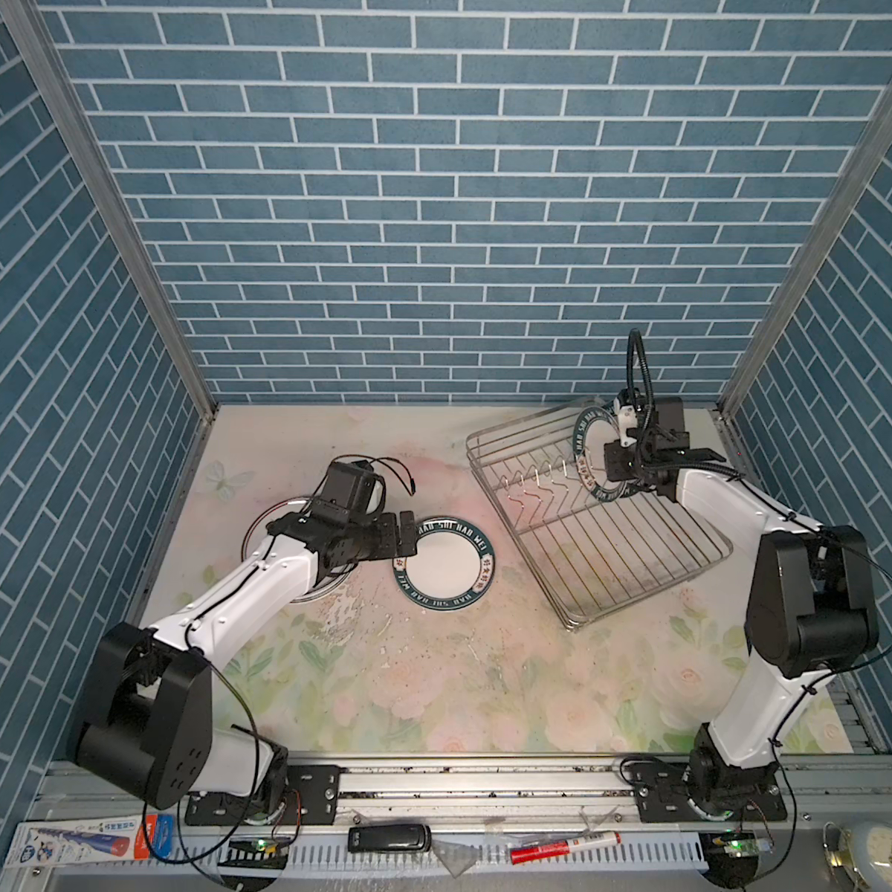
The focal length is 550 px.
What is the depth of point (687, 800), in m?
0.739
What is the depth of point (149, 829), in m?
0.709
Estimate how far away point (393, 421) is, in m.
1.227
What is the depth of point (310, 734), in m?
0.809
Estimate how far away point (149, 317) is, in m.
1.046
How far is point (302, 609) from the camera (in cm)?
92.0
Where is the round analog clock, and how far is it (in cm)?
(885, 850), 68.0 cm
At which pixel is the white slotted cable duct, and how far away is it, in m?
(666, 851), 0.719 m
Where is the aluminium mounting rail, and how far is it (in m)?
(828, 793), 0.768 m
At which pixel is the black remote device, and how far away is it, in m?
(382, 835), 0.738 m
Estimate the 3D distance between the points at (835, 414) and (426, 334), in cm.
75.2
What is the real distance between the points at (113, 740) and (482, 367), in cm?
93.0
